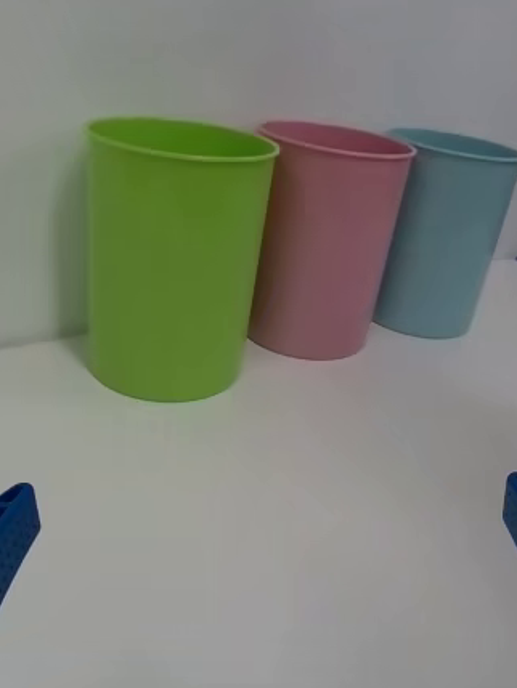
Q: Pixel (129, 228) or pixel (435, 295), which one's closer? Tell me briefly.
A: Pixel (129, 228) is closer.
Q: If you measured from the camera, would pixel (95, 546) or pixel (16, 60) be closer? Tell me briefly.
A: Pixel (95, 546), by the look of it.
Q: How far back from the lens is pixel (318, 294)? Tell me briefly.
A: That's 0.606 m.
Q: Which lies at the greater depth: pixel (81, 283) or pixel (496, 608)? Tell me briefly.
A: I think pixel (81, 283).
